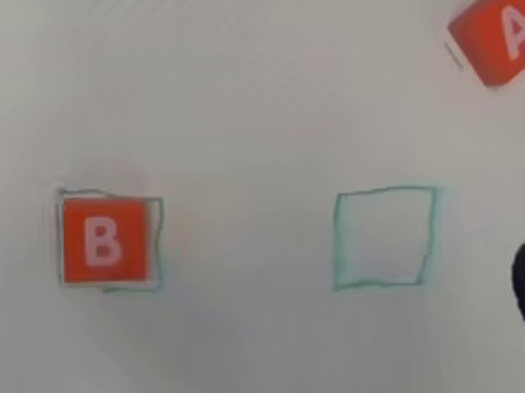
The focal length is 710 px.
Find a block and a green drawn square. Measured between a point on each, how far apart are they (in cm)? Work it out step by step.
Block: at (504, 29), depth ~ 26.3 cm
Green drawn square: at (348, 279), depth ~ 29.3 cm
Gap in the image plane ~ 10.7 cm
Depth gap = 29.3 - 26.3 = 3.0 cm
Straight-line distance = sqrt(gap in the image plane**2 + depth gap**2) = sqrt(10.7**2 + 3.0**2) = 11.1 cm
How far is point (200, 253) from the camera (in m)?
0.281
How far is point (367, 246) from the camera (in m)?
0.291
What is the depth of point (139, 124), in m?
0.265
